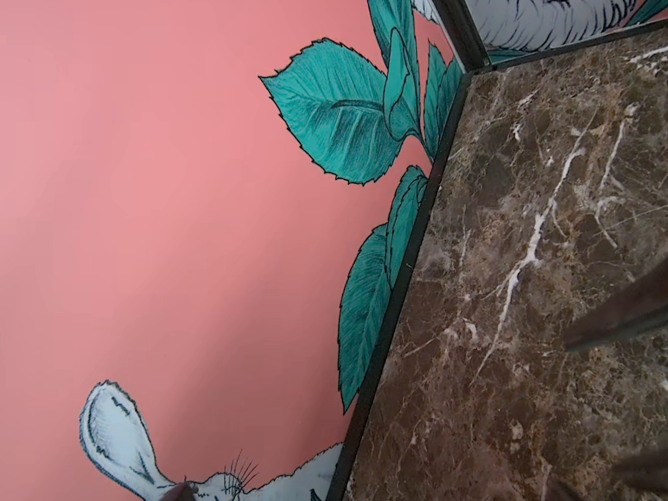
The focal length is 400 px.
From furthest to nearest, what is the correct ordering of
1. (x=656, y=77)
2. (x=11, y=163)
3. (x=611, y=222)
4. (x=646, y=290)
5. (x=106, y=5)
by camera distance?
(x=656, y=77) > (x=611, y=222) > (x=106, y=5) > (x=11, y=163) > (x=646, y=290)

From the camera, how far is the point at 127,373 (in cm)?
33.8

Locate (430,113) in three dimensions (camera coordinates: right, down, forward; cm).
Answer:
(14.8, -19.3, 61.1)

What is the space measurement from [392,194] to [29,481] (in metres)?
0.46

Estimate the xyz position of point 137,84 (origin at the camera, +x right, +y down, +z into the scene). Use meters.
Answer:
(-0.155, -0.123, 0.343)

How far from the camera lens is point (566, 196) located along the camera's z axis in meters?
0.43

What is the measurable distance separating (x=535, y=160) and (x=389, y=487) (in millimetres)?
393

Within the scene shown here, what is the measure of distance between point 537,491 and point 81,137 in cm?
45.5

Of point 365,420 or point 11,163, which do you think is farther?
point 365,420

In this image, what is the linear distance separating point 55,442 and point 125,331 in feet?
0.28

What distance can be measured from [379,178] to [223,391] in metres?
0.31

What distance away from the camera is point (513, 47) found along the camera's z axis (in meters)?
0.63

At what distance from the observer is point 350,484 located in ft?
1.46

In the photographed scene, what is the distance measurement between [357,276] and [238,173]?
0.644 ft

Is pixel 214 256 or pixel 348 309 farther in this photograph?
pixel 348 309

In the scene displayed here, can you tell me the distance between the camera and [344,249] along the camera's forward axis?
0.50 metres

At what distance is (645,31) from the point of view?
0.45m

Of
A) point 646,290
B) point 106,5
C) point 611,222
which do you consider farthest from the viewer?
point 611,222

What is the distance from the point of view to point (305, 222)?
1.504 feet

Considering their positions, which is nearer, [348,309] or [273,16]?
[273,16]

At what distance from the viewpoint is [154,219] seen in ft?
1.15

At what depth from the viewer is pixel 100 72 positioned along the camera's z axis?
1.069ft

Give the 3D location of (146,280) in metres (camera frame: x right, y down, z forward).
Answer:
(-0.155, 0.025, 0.348)
